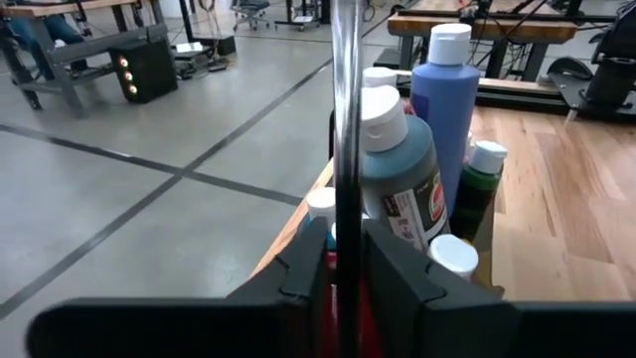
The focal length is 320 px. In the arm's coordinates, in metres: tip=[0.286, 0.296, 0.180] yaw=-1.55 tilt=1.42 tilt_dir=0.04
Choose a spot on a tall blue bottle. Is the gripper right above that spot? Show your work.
Tall blue bottle: at (444, 81)
Spot straight below the gripper: (349, 237)
Offset right in the picture ≈ 0.079 m
Offset up in the picture ≈ 0.149 m
Picture right, in the arm's axes = (cos(yaw), sin(yaw)) = (cos(-1.55), sin(-1.55)) = (0.021, -1.000)
Picture up, in the arm's axes = (-sin(yaw), cos(yaw)) = (1.000, 0.021)
Move = offset right × picture right + offset up × picture up = 0.079 × (0.021, -1.000) + 0.149 × (1.000, 0.021) = (0.151, -0.076) m
Target = tip + move = (0.286, 0.296) + (0.151, -0.076) = (0.437, 0.220) m
Length of the move = √(0.151² + (-0.076)²) = 0.169 m
Lined up (within 0.02 m)? 0.169 ≥ 0.02, so no
